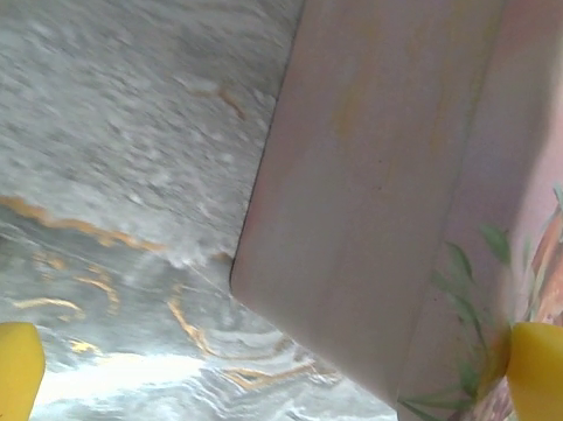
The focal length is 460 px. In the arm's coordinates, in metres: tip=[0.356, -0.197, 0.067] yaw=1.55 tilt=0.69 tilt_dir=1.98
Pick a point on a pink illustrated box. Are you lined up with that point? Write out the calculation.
Pink illustrated box: at (442, 188)
Where the gripper would land if lowered vertically: (157, 268)
Error right in the picture ≈ 0.035 m
Error up in the picture ≈ 0.032 m
Picture right, in the arm's axes = (cos(yaw), sin(yaw)) = (cos(1.55), sin(1.55)) = (0.021, 1.000)
Picture up, in the arm's axes = (-sin(yaw), cos(yaw)) = (-1.000, 0.021)
Move = error right × picture right + error up × picture up = 0.035 × (0.021, 1.000) + 0.032 × (-1.000, 0.021) = (-0.031, 0.036) m
Target = tip + move = (0.356, -0.197) + (-0.031, 0.036) = (0.325, -0.161) m
Distance to move = √((-0.031)² + 0.036²) = 0.048 m
Lined up (within 0.02 m)? 0.048 ≥ 0.02, so no
